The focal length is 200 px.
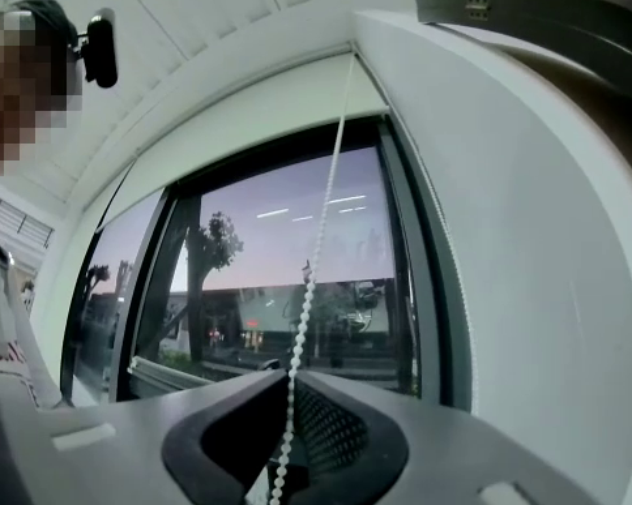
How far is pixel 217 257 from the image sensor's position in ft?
1.826

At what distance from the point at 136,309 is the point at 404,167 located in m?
0.892

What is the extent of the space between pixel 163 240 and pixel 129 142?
1.318 metres

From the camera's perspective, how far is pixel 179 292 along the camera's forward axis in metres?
0.537

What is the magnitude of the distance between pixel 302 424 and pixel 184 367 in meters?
0.531

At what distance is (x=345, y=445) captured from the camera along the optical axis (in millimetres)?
57

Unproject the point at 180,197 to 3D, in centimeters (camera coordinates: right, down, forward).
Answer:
(-55.6, -24.5, 71.0)

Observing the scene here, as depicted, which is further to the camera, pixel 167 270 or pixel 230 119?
pixel 230 119

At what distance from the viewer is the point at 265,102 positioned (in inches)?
28.08

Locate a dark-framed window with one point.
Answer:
(264,287)

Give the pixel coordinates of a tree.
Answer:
(208, 240)

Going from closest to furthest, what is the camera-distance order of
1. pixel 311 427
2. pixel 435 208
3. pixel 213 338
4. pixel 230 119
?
1. pixel 311 427
2. pixel 435 208
3. pixel 213 338
4. pixel 230 119

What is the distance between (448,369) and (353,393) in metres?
0.277

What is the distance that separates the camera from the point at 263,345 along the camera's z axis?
40.6 cm

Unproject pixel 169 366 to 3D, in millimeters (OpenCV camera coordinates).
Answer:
(-427, 326, 424)

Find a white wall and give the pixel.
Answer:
[550, 274]

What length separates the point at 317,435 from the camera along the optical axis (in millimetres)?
71

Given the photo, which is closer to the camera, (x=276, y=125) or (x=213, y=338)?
(x=213, y=338)

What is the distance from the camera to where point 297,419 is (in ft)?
0.279

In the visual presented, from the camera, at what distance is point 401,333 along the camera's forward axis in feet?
1.115
